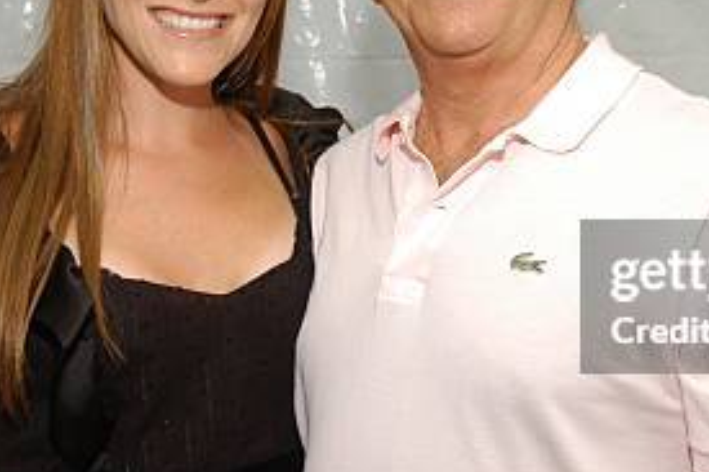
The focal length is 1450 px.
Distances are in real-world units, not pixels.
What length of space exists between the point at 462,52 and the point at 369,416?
0.38 metres

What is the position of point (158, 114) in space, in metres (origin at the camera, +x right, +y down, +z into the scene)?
(-0.23, -0.14, 1.71)

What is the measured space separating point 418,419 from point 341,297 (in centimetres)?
17

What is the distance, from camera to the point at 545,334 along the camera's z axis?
1.35m

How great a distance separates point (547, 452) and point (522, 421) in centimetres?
4

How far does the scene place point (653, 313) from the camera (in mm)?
1339

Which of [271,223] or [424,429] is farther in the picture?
[271,223]

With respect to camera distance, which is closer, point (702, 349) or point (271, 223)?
point (702, 349)

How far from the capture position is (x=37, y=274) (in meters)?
1.50

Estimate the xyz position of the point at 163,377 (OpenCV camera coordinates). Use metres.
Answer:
(-0.20, 0.15, 1.53)

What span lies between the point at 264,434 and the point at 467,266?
1.12 feet

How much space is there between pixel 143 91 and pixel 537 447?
0.65m

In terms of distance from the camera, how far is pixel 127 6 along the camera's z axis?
1.58 m

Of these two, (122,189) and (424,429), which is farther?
(122,189)

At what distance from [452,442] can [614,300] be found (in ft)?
0.66

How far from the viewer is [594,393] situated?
135 centimetres

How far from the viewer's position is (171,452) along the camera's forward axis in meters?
1.53

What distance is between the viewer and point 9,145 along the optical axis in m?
1.58

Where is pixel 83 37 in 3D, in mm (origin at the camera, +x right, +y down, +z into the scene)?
(-299, -220, 1611)

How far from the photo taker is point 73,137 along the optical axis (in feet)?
5.17

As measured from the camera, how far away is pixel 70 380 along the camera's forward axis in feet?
4.89
